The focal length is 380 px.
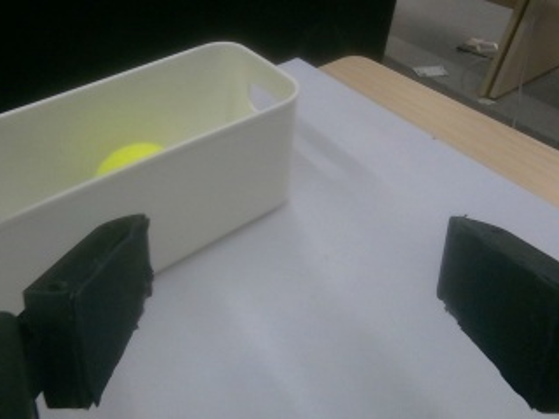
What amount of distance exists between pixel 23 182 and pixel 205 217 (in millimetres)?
124

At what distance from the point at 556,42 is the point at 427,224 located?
1.78 metres

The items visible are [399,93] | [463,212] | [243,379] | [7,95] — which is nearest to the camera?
[243,379]

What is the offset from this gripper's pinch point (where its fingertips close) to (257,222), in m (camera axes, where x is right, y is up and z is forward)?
(-0.019, -0.003, 0.169)

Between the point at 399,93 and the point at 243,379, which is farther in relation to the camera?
the point at 399,93

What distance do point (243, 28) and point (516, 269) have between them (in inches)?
52.78

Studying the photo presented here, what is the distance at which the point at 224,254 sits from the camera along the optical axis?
0.867 ft

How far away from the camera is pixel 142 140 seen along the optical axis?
0.916 ft

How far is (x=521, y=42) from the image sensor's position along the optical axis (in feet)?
4.67

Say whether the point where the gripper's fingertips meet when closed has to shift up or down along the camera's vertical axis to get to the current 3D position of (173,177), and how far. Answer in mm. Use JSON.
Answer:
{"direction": "up", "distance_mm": 24}

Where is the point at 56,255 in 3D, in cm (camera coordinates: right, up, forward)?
(-11.6, -2.4, 19.1)

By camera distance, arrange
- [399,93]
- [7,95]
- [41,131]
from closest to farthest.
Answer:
[41,131] → [399,93] → [7,95]

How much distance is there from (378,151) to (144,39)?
3.273 feet

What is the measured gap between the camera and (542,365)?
0.07 metres

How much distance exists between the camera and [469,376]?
209mm

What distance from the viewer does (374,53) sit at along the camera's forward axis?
1.32 meters

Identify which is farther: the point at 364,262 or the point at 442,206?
the point at 442,206

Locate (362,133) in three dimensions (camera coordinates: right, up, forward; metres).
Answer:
(0.076, 0.070, 0.353)

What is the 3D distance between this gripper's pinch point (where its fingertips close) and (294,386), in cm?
12.9

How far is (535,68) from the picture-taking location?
63.74 inches

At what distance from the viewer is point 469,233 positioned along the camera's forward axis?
0.09 metres

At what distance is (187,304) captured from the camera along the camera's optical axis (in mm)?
238

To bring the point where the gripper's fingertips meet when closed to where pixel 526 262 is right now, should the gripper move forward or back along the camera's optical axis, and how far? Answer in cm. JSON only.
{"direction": "back", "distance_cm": 3.7}

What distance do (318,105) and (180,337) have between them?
262 mm

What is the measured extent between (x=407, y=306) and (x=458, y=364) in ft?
0.13

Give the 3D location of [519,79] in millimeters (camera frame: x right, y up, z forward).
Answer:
(981, 534, 1597)

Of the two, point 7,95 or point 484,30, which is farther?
point 484,30
